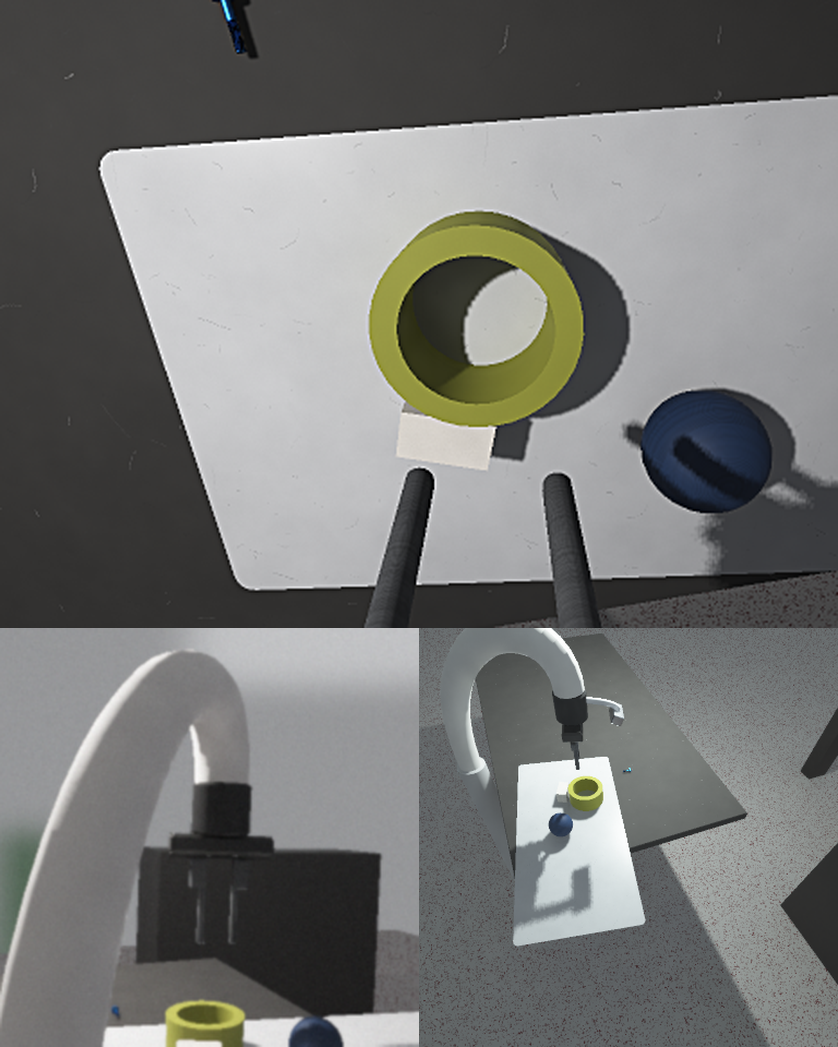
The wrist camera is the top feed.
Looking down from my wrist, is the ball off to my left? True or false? false
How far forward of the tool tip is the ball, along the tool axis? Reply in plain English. Approx. 8.4 cm.
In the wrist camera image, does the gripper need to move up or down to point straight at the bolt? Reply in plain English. Move the hand up.
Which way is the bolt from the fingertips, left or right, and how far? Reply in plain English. 12.2 cm to the left.
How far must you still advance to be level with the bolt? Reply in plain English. Roughly 13.7 cm ahead of the tips.
